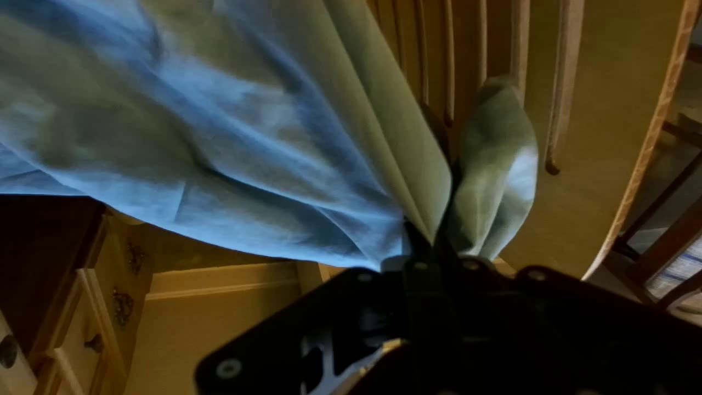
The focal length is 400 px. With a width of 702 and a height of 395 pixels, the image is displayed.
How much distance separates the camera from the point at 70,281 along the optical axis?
62.8cm

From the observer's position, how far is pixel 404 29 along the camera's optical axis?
0.40m

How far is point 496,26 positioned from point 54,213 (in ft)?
2.62

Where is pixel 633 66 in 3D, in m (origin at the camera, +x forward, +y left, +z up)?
(0.218, -0.151, 0.072)

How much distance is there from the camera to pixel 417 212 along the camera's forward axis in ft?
0.50

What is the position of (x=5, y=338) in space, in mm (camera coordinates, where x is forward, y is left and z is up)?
(400, 345, -138)

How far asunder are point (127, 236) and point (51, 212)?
0.553 feet

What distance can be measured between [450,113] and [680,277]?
1.29 m

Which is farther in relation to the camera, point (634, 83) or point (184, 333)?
point (184, 333)

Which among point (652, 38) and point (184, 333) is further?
point (184, 333)

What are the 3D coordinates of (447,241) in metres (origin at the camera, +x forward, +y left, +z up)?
(0.149, -0.035, -0.015)

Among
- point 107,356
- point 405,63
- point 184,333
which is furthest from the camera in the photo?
point 184,333

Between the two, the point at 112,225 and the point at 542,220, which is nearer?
the point at 542,220

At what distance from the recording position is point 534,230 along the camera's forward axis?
1.094 ft

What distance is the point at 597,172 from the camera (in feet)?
0.87

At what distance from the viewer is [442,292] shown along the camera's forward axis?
0.351 feet

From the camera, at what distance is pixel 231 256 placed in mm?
1235

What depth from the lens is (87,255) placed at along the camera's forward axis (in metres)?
0.68

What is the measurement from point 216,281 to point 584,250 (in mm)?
1099

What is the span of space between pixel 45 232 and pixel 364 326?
78.0 centimetres

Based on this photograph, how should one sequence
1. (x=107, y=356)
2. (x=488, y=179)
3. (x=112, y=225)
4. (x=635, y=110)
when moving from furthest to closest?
(x=112, y=225), (x=107, y=356), (x=635, y=110), (x=488, y=179)

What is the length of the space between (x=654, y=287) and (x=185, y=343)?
1.38 meters

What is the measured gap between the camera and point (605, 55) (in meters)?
0.23
